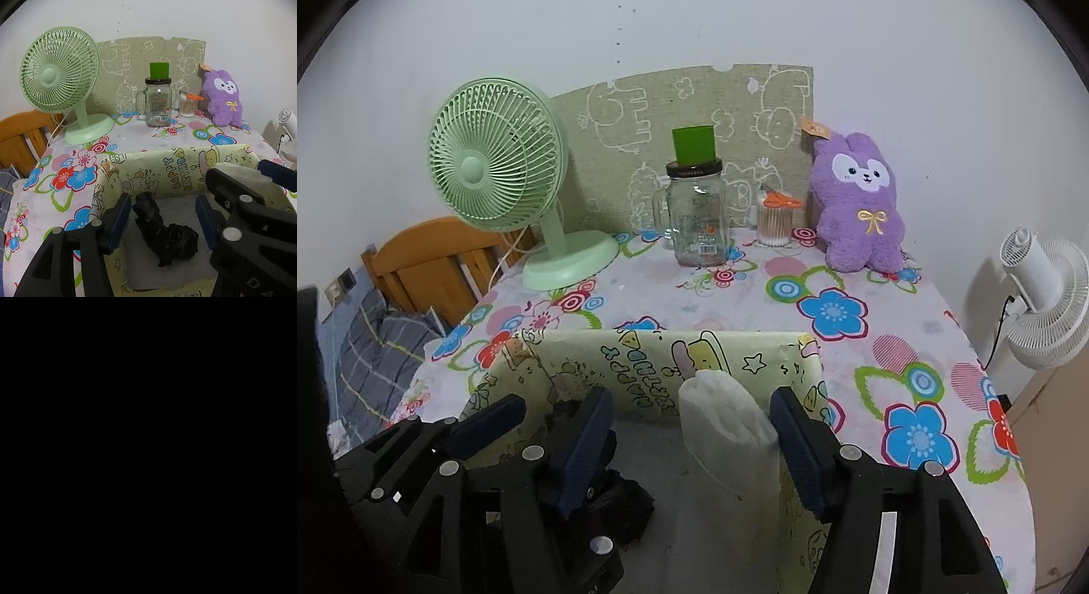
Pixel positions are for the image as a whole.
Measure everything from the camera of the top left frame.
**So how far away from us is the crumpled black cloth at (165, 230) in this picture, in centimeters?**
13.2 centimeters.

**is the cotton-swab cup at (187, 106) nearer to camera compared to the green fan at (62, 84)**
No.

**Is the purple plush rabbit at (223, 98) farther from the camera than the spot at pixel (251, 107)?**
No.

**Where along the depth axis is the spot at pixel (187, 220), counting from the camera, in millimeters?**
About 176 millimeters.

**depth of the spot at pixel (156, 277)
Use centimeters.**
The depth is 11.6 centimeters.

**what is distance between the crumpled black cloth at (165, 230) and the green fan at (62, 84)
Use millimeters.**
The distance is about 322 millimeters.

